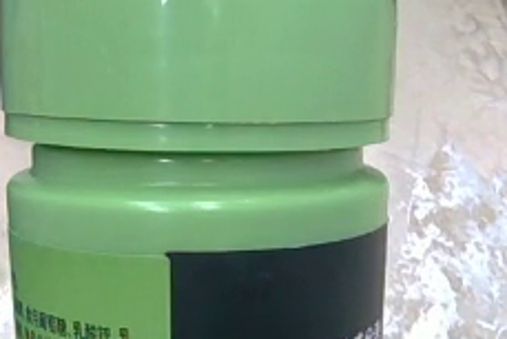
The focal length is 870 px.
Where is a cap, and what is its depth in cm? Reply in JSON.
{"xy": [122, 58], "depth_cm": 8.8}
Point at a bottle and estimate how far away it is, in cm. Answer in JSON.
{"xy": [198, 211], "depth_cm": 9.0}
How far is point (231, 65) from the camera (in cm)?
8.7
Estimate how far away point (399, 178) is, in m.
0.377
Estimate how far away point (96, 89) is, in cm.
8.9
